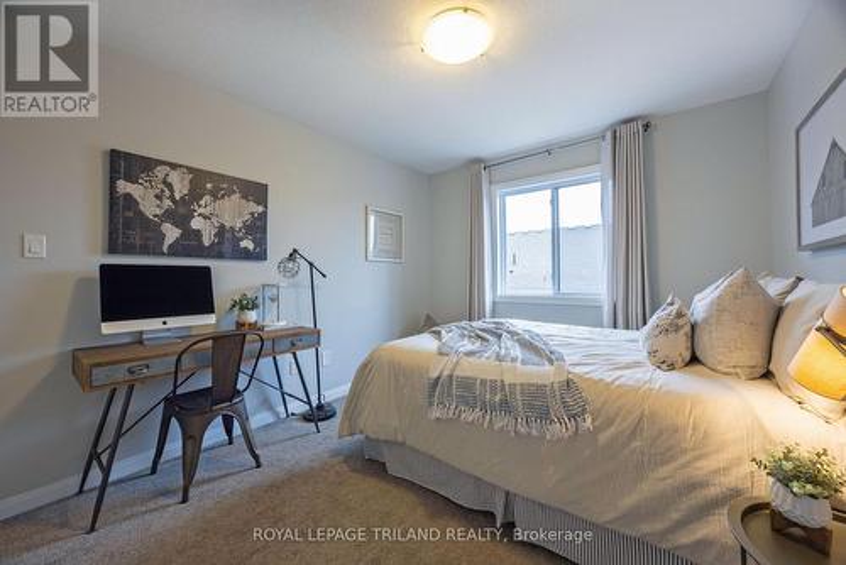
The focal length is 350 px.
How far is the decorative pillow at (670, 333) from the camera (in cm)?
159.2
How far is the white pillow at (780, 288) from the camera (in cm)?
164.6
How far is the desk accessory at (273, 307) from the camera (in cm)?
284.6
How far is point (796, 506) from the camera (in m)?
0.815
